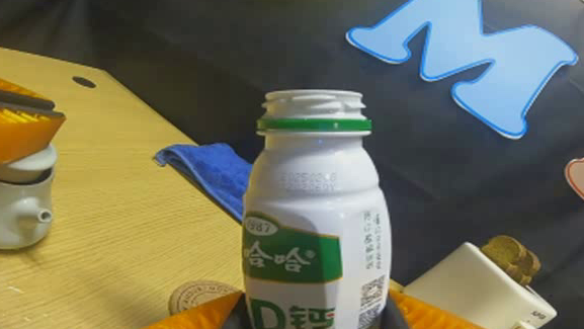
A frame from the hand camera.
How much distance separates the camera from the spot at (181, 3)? Approximately 27.5 inches
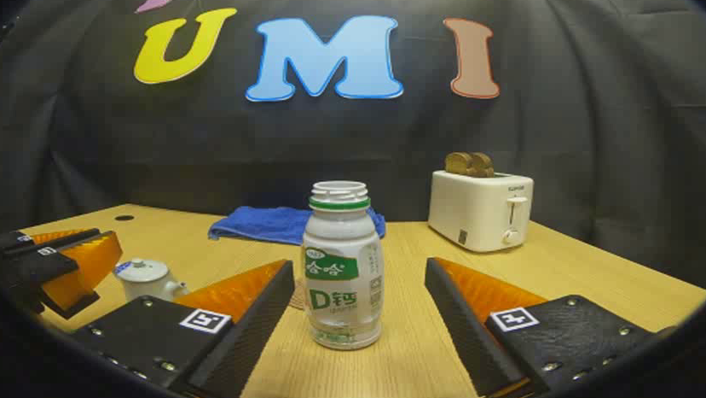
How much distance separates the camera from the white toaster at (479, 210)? Approximately 15.4 inches
